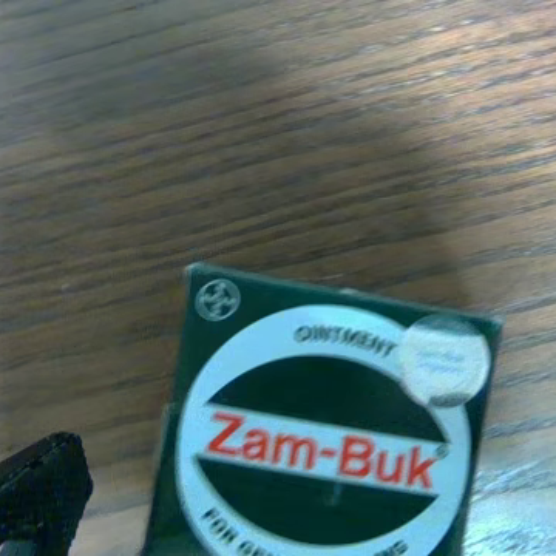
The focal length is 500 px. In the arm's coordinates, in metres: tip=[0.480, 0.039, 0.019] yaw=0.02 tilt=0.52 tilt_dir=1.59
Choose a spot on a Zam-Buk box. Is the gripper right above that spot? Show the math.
Zam-Buk box: pixel (320, 439)
Going straight down, the gripper lands at: (308, 456)
Offset right in the picture ≈ 0.003 m
Offset up in the picture ≈ 0.003 m
Picture right, in the arm's axes = (cos(yaw), sin(yaw)) = (cos(0.02), sin(0.02)) = (1.000, 0.020)
Picture up, in the arm's axes = (-sin(yaw), cos(yaw)) = (-0.020, 1.000)
Move = offset right × picture right + offset up × picture up = 0.003 × (1.000, 0.020) + 0.003 × (-0.020, 1.000) = (0.003, 0.003) m
New position = tip + move = (0.480, 0.039) + (0.003, 0.003) = (0.483, 0.042) m
Distance to move = √(0.003² + 0.003²) = 0.004 m
Lined up (within 0.02 m)? 0.004 < 0.02, so yes
